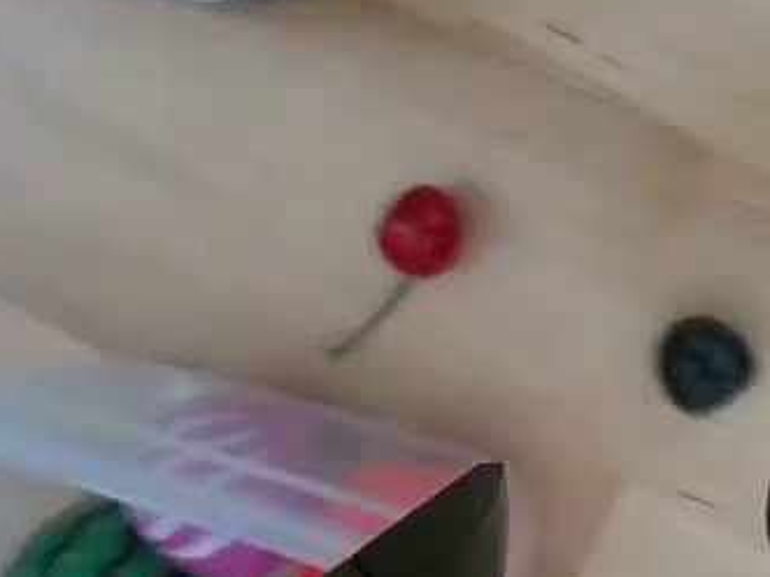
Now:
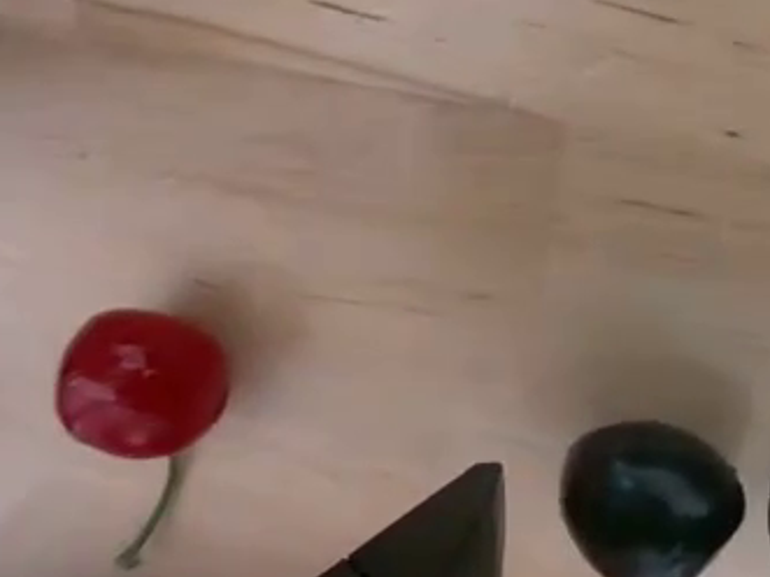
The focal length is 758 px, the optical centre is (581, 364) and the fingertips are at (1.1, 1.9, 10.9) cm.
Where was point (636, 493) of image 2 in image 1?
[697, 352]
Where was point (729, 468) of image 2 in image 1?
[748, 348]
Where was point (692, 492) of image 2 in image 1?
[727, 356]
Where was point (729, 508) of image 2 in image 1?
[746, 368]
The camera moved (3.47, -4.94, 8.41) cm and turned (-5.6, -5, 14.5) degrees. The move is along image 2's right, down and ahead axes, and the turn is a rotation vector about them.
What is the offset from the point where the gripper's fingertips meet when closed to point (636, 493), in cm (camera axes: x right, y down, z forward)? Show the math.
Same point in image 1: (697, 352)
Lens distortion: small
With the camera's turn undone = (697, 352) rotated by (5.6, 5, -14.5) degrees = (750, 239)
Parallax in y = 239 - 493 = -254 px
Pixels from centre = 239 - 364 = -125 px
Depth = (focal length × move down - pixels from centre × move ahead) / parallax = (758 × (-4.94) - (-125) × 8.41) / (-254) = (-3744.52 - (-1051.25)) / (-254) = -2693.27 / (-254) = 10.6 cm
Right of the camera = (x - centre x) × depth / focal length = (636 - 581) × 10.6 / 758 = 0.8 cm
Down from the camera = (y - centre y) × depth / focal length = (493 - 364) × 10.6 / 758 = 1.8 cm
From the fingertips = (right, down, depth) - fingertips = (0.8, 1.8, 10.6) - (1.1, 1.9, 10.9) = (-0.3, -0.1, -0.3) cm
Would closing now pinch that exact spot? yes
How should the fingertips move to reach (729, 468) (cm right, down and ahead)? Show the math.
Same point in image 1: (748, 348)
Lens distortion: small
With the camera's turn undone = (748, 348) rotated by (5.6, 5, -14.5) degrees = (801, 222)
Parallax in y = 222 - 468 = -246 px
Pixels from centre = 222 - 364 = -142 px
Depth = (focal length × move down - pixels from centre × move ahead) / parallax = (758 × (-4.94) - (-142) × 8.41) / (-246) = (-3744.52 - (-1194.22)) / (-246) = -2550.3 / (-246) = 10.4 cm
Right of the camera = (x - centre x) × depth / focal length = (729 - 581) × 10.4 / 758 = 2.0 cm
Down from the camera = (y - centre y) × depth / focal length = (468 - 364) × 10.4 / 758 = 1.4 cm
From the fingertips = (right, down, depth) - fingertips = (2.0, 1.4, 10.4) - (1.1, 1.9, 10.9) = (0.9, -0.5, -0.5) cm
Would closing now pinch that exact spot? yes
